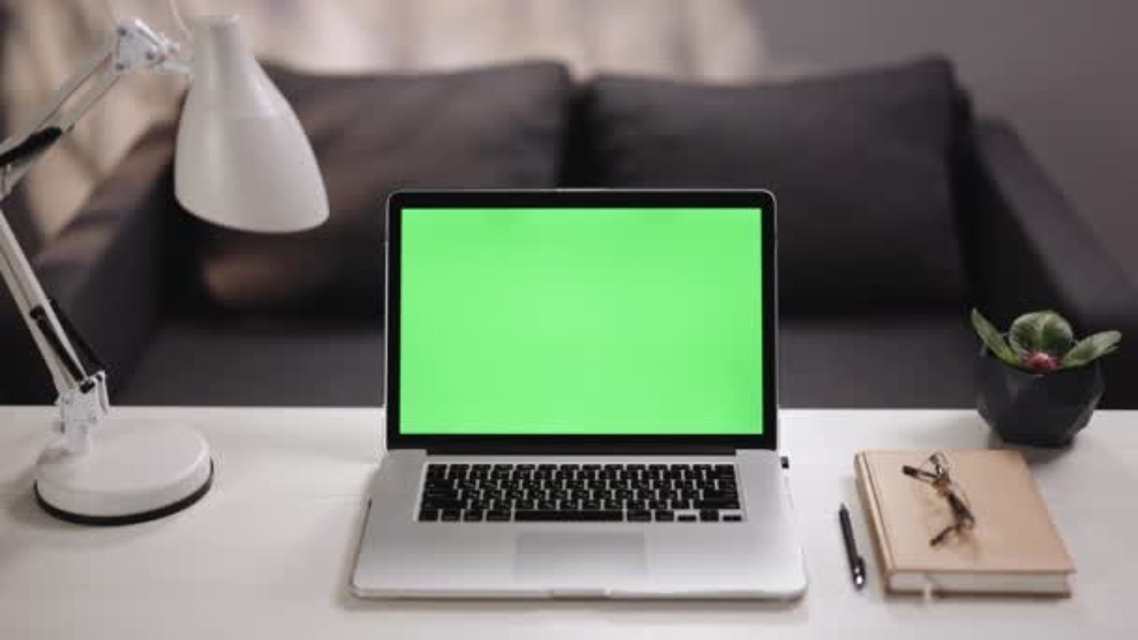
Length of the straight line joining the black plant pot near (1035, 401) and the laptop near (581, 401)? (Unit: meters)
0.41

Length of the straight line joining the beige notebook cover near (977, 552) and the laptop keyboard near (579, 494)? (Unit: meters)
0.34

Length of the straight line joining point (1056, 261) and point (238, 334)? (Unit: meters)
0.99

